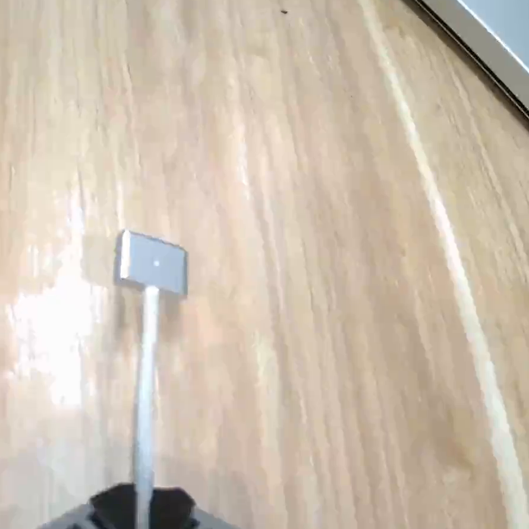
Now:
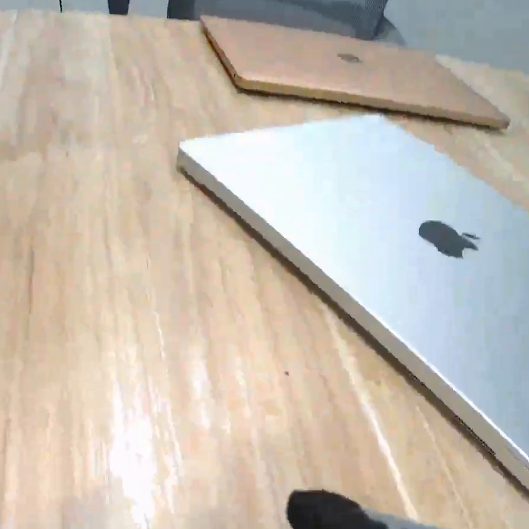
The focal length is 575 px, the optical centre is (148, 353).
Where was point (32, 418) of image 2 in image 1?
out of view
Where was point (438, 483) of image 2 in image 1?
[467, 154]
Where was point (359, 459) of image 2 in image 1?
[368, 115]
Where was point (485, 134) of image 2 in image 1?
out of view
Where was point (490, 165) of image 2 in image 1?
out of view
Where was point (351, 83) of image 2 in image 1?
out of view
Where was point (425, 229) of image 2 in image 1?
out of view
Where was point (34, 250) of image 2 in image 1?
out of view
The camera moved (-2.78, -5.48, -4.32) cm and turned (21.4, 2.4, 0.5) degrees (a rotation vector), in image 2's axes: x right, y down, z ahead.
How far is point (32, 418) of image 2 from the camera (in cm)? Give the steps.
Same point in image 1: out of view, so can't triangulate
Depth ≈ 24.8 cm
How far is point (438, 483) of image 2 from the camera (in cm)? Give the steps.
Same point in image 1: (467, 154)
Lens distortion: too large to triangulate
Depth ≈ 25.6 cm
